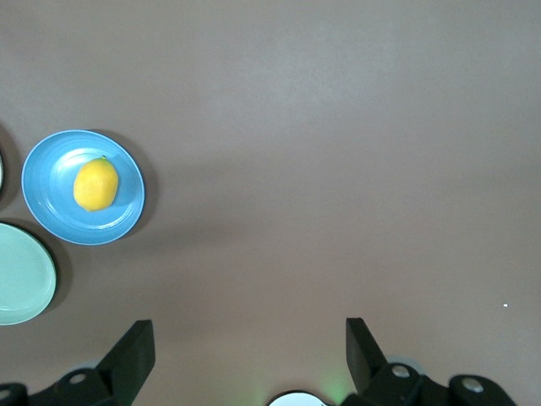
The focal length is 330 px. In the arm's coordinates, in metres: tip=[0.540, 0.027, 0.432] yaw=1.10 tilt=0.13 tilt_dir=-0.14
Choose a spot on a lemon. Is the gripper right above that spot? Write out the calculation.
Lemon: pixel (96, 181)
Where the gripper would land: (253, 179)
Error right in the image ≈ -0.239 m
Error up in the image ≈ 0.014 m
Image right, in the arm's axes = (cos(yaw), sin(yaw)) = (cos(1.10), sin(1.10)) = (0.454, 0.891)
Image up, in the arm's axes = (-sin(yaw), cos(yaw)) = (-0.891, 0.454)
Move = error right × image right + error up × image up = -0.239 × (0.454, 0.891) + 0.014 × (-0.891, 0.454) = (-0.121, -0.207) m
Target = tip + move = (0.540, 0.027) + (-0.121, -0.207) = (0.419, -0.180) m
Length of the move = √((-0.121)² + (-0.207)²) = 0.240 m
Lined up (within 0.02 m)? 0.240 ≥ 0.02, so no
